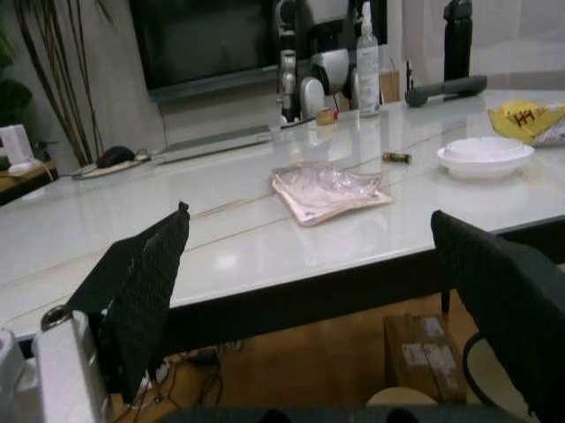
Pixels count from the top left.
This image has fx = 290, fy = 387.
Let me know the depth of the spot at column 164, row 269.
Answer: Around 9.4 centimeters.
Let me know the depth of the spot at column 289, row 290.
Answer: Around 22.2 centimeters.
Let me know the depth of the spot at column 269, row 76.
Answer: Around 223.8 centimeters.
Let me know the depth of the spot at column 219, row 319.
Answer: Around 22.9 centimeters.
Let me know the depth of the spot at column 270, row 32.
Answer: Around 215.5 centimeters.
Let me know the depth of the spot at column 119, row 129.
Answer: Around 238.9 centimeters.
